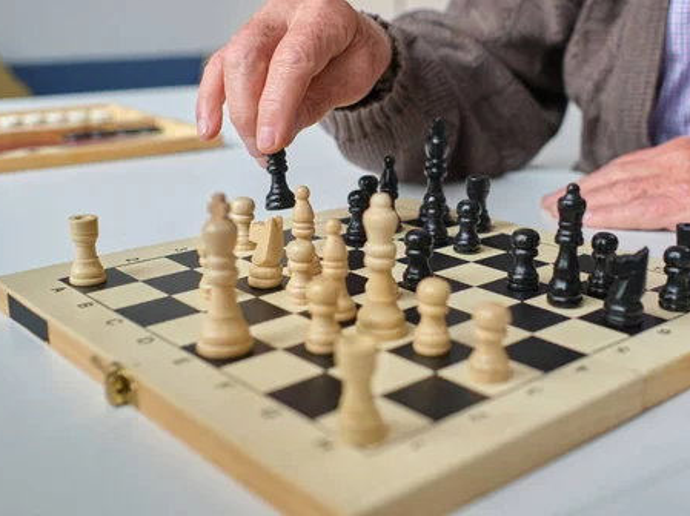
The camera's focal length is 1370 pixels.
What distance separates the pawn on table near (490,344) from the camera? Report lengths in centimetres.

65.0

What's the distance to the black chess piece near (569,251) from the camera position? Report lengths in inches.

30.5

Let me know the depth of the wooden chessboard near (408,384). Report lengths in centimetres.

64.5

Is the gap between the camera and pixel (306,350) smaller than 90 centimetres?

Yes.

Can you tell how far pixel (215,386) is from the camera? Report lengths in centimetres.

64.1

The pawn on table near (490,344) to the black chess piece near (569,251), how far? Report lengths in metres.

0.142

